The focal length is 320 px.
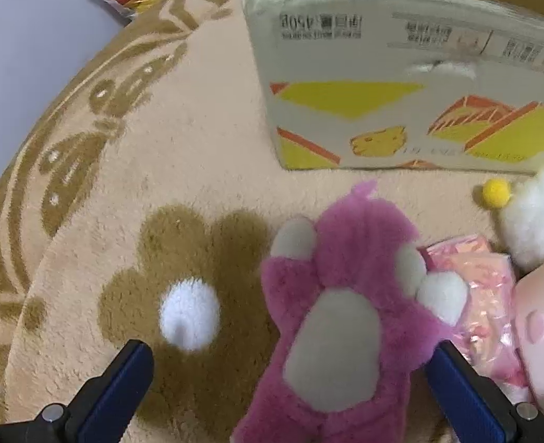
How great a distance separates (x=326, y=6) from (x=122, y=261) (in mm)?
159

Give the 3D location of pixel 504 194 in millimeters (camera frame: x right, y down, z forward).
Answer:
(121, -17, 137)

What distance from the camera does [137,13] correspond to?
87.4 centimetres

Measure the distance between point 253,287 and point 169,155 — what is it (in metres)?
0.102

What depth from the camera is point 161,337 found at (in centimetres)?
14.7

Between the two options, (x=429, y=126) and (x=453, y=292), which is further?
(x=429, y=126)

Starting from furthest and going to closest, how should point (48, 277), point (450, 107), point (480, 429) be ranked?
point (48, 277) → point (450, 107) → point (480, 429)

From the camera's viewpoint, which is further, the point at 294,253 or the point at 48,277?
the point at 48,277

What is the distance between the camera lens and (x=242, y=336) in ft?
0.470

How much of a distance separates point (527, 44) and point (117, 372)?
175 mm

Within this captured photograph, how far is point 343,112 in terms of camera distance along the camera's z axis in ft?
0.423

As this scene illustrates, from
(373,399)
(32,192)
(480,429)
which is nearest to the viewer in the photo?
(480,429)

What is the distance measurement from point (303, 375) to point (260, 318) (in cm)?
4.8

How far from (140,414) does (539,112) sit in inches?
9.50

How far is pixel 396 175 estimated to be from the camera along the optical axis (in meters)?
0.169

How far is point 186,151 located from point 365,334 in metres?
0.151

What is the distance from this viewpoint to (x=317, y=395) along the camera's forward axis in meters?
0.097

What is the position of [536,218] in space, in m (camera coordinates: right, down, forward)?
(0.127, -0.005, 0.117)

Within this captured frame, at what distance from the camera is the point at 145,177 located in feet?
0.629

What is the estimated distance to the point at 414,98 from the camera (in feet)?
0.379

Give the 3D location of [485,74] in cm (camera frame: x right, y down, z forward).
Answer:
(8.0, -5.9, 9.5)

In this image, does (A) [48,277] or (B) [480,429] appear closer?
(B) [480,429]

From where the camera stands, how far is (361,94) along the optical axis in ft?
0.386
